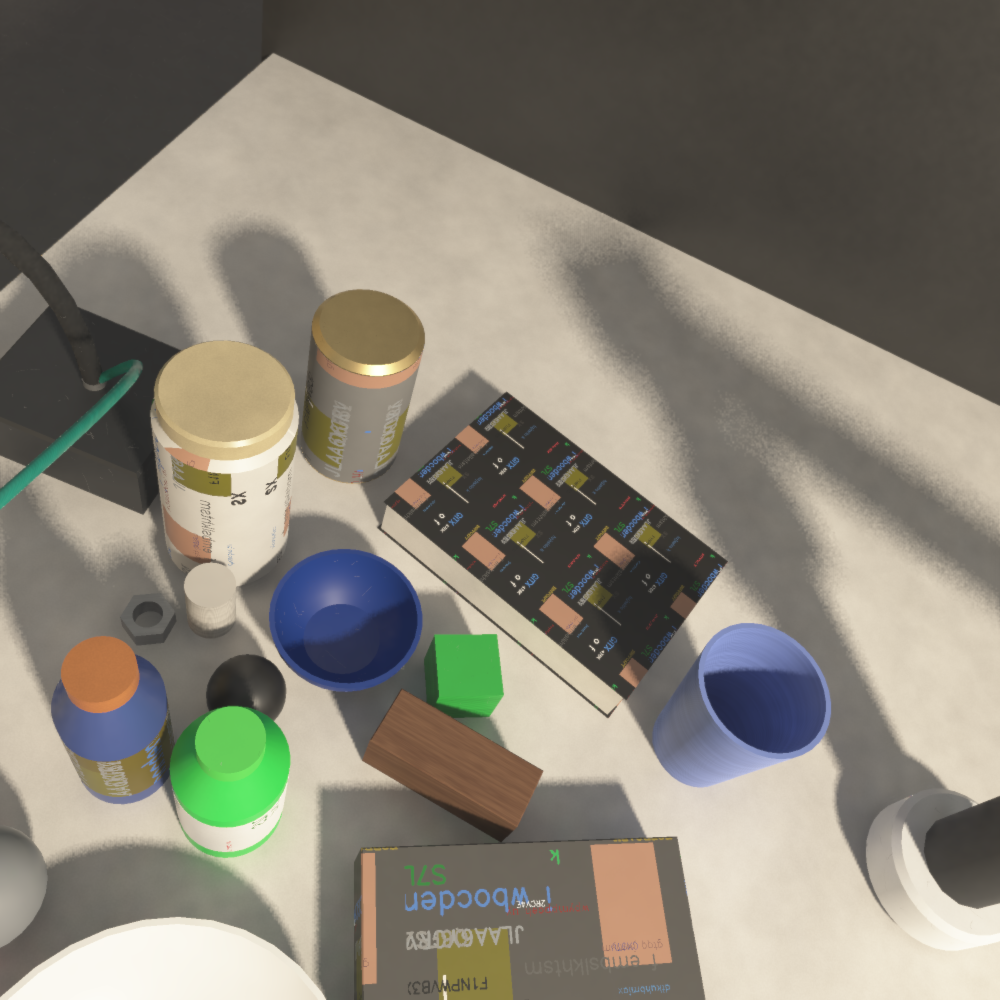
Input: How much distance separates the camera from the book near (553, 550)? Answer in inches. A rough figure will do. Digits only.
Output: 24
Input: What's the camera depth reading for the bowl near (345, 619)? Answer in inches. A rough figure will do. Digits only.
Output: 22
Input: Which one is farther, camera-wise: the bottle near (230, 780) or the cup near (748, 701)?
Output: cup
Input: What's the z-distance of pixel (396, 369) from the camera? Answer in inches. A rough figure will do. Digits only.
Output: 21
